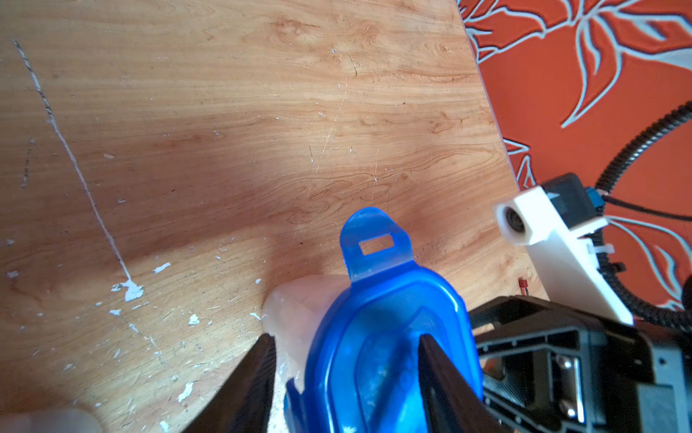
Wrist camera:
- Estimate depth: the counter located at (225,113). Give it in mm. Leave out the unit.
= 216
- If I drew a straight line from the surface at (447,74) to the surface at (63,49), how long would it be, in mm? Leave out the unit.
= 432
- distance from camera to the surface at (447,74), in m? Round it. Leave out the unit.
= 0.39
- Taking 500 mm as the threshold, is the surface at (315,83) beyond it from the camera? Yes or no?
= No.
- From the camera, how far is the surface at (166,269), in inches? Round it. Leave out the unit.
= 7
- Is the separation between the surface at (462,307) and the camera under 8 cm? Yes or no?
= No.
